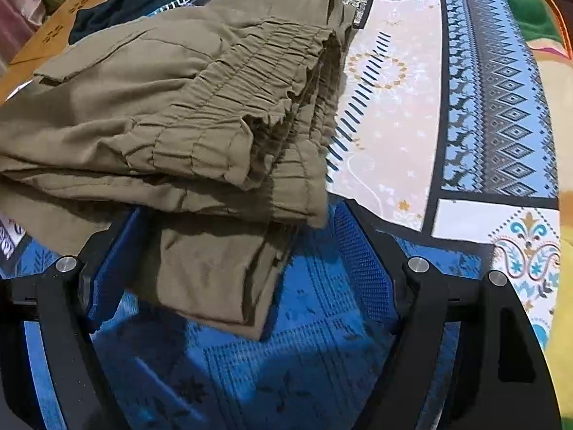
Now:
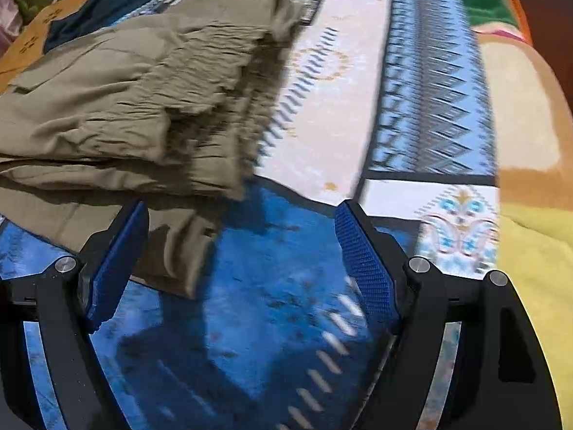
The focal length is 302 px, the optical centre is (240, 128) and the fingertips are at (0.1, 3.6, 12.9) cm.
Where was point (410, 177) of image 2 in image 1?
[480, 198]
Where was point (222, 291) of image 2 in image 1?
[292, 325]
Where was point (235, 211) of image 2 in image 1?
[312, 238]
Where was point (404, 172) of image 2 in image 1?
[474, 192]
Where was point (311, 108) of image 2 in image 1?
[374, 119]
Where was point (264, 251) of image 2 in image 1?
[337, 279]
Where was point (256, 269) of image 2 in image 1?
[330, 299]
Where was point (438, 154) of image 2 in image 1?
[505, 175]
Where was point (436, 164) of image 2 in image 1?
[503, 185]
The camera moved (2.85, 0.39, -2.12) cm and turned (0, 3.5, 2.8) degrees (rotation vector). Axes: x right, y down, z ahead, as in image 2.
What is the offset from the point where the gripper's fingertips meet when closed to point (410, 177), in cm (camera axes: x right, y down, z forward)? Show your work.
Match in image 1: (480, 198)
Lens distortion: too large to triangulate
Depth ≈ 15.4 cm
Right of the camera ≈ 9.9 cm
Down from the camera ≈ 2.9 cm
From the fingertips = (right, down, depth) − fingertips = (9.9, 2.9, 15.4) − (0.1, 3.6, 12.9) = (9.8, -0.7, 2.5) cm
Between the fingers? no
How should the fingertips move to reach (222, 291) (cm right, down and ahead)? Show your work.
Match in image 1: (292, 325)
Lens distortion: too large to triangulate
Depth ≈ 12.6 cm
Right of the camera ≈ -0.9 cm
Down from the camera ≈ 7.6 cm
From the fingertips = (right, down, depth) − fingertips = (-0.9, 7.6, 12.6) − (0.1, 3.6, 12.9) = (-1.0, 4.0, -0.3) cm
Between the fingers? no
